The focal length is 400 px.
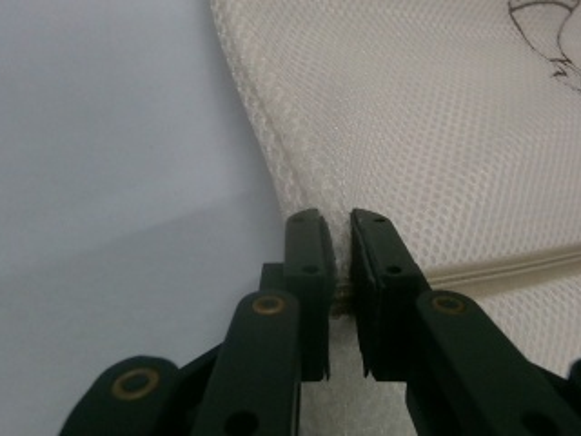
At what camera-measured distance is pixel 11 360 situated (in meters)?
0.115

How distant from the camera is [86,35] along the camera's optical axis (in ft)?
0.491

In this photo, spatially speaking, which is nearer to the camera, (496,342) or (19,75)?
(496,342)

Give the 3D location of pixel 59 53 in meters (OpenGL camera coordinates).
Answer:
(-0.084, 0.060, -0.144)

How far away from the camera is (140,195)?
141 mm

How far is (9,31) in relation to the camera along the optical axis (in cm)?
14.0

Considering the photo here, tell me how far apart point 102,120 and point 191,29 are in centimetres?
5.7

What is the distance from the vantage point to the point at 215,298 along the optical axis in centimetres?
13.8

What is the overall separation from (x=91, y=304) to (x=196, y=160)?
2.44 inches

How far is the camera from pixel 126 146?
14.4 centimetres

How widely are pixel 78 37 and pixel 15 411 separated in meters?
0.128

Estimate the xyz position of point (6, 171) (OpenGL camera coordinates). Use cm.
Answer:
(-9.2, 1.5, -12.8)

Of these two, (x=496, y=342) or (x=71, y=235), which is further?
(x=71, y=235)

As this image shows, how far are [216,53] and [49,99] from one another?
67 mm

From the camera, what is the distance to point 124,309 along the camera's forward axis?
128 millimetres

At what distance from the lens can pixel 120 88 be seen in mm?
149

